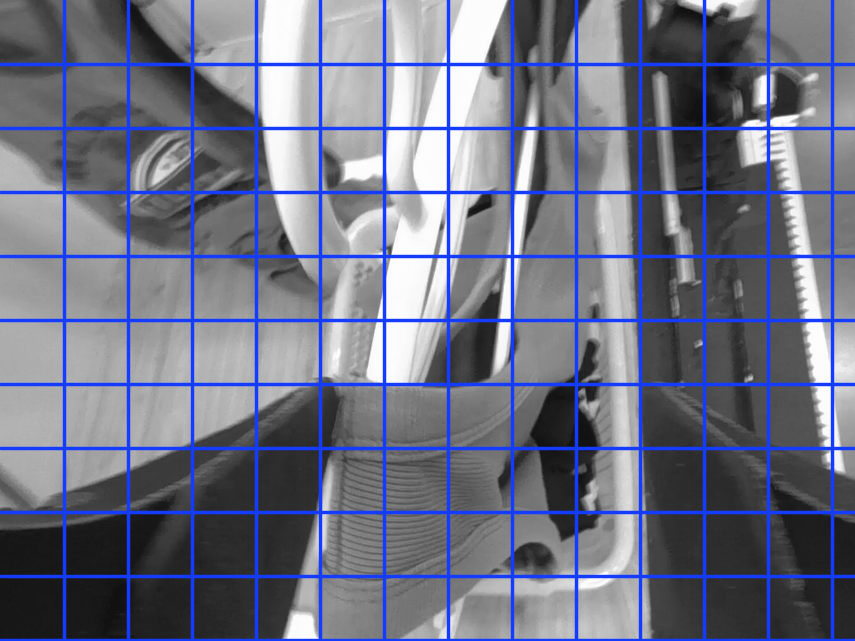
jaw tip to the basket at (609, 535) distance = 0.336 m
